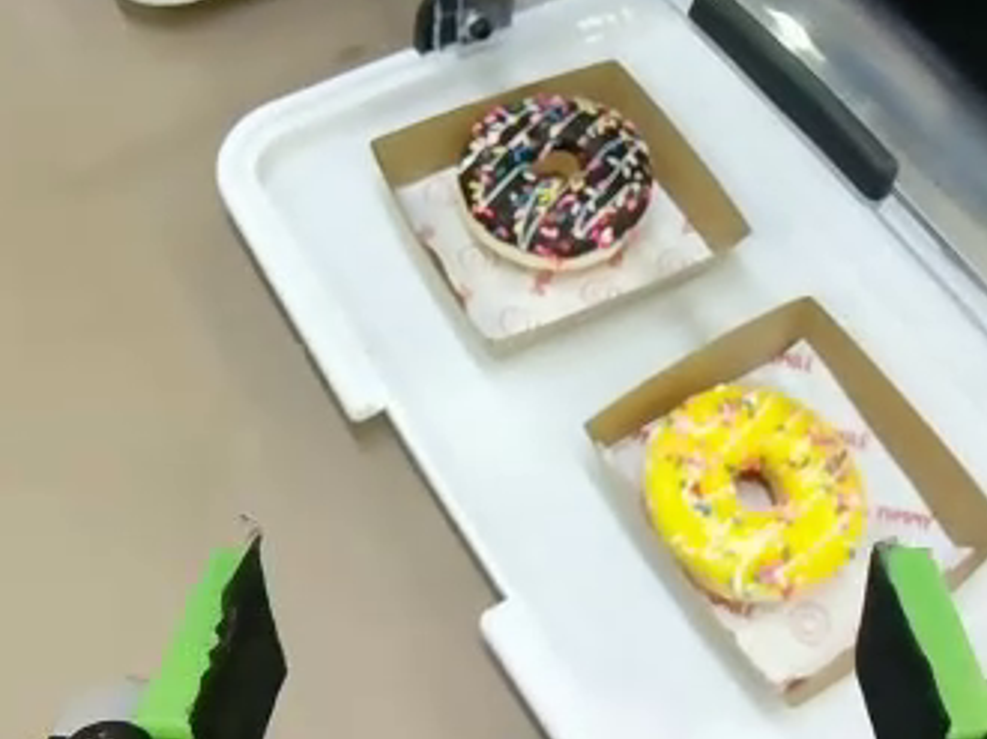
(1) gripper aperture needed for the sprinkled donut located at (554, 172)?
Solution: around 4 inches
(2) Distance between the sprinkled donut located at (554, 172) and the yellow-iced donut located at (746, 554) please
Solution: around 8 inches
